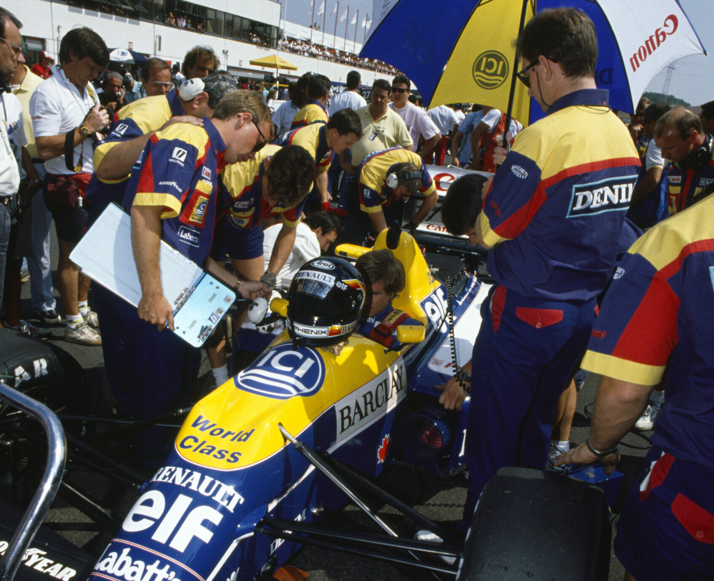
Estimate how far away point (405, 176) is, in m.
4.50
